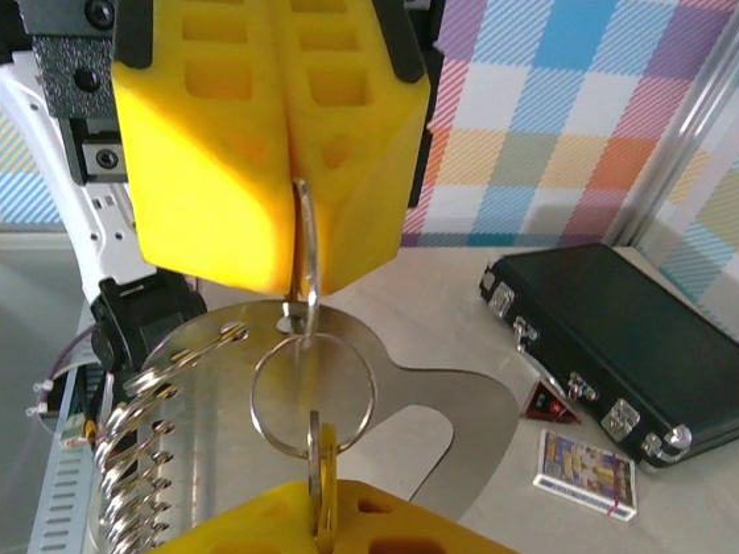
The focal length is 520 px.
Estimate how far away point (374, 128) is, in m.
0.077
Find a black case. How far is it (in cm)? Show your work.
Location: (623, 350)
Endpoints: (522, 253), (728, 440)
Size in the image = √((728 − 522)² + (440 − 253)²) = 278 px
True size ≈ 29.6 cm
Depth = focal length × true size / size in the image = 520 × 29.6 / 278 = 55.4 cm
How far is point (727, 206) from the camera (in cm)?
74.3
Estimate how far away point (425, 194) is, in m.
0.789
